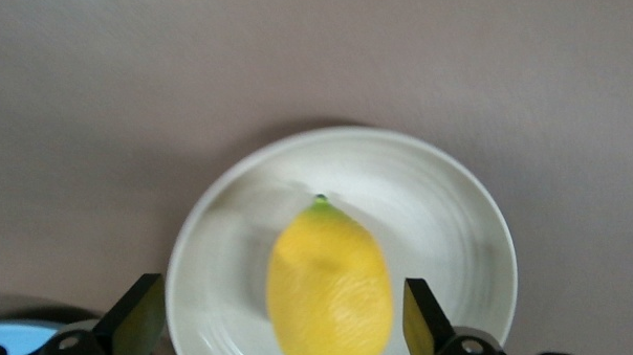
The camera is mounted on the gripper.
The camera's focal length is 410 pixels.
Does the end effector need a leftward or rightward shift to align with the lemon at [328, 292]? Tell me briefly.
Measured against the claw, the lemon at [328, 292] lies right.
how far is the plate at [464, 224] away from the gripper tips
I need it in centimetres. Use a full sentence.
The gap from the gripper tips to the plate at [464, 224] is around 12.1 cm.
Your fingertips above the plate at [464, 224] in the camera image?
No.
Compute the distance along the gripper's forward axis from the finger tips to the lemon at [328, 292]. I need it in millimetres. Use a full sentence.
Along the gripper's pointing direction, the lemon at [328, 292] lies ahead of the fingertips by 19 mm.
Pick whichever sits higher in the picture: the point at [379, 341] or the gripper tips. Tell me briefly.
The gripper tips are higher in the picture.
